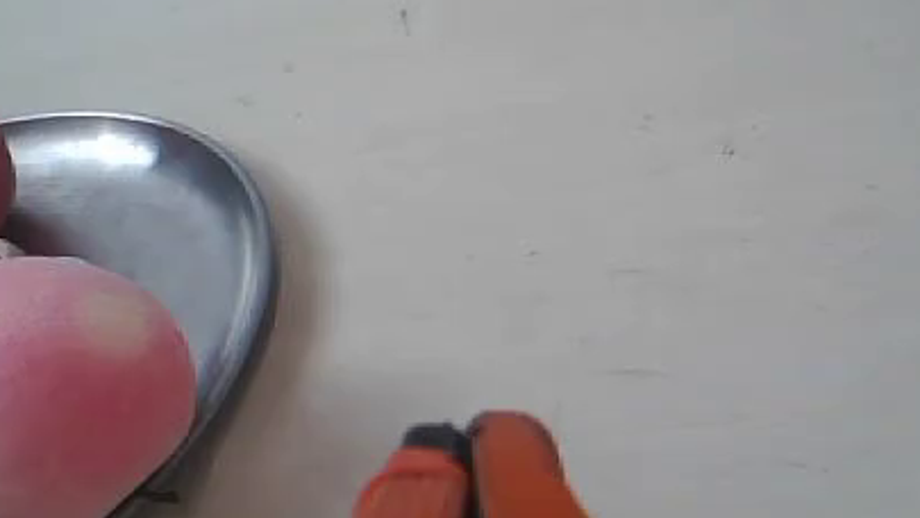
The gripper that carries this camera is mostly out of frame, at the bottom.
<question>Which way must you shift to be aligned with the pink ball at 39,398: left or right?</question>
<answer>left</answer>
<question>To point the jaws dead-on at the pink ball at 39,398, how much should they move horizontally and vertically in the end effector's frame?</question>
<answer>left by 102 mm, then down by 64 mm</answer>
